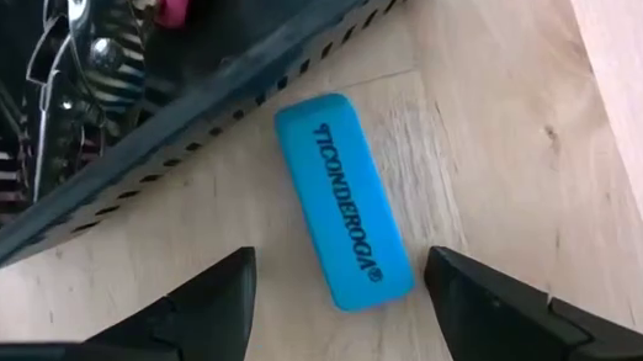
- closer to camera (the spot at pixel (6, 12) vs the black slotted tray at (216, 81)): The black slotted tray at (216, 81)
- distance the black slotted tray at (216, 81) to the light-blue oblong eraser at (346, 232): 5.1 centimeters
- distance camera to the light-blue oblong eraser at (346, 232): 9.9 centimeters
